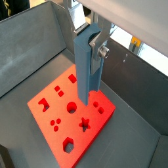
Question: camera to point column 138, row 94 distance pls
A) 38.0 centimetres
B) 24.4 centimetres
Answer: A

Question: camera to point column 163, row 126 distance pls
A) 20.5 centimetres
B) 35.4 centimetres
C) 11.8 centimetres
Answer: B

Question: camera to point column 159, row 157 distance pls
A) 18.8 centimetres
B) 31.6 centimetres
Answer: B

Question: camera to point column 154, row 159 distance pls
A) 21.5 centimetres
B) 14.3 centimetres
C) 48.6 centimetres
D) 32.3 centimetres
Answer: D

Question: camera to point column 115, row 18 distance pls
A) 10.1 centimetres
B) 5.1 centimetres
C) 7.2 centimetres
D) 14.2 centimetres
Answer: C

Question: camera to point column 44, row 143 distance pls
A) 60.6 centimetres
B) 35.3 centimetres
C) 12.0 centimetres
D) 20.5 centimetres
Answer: B

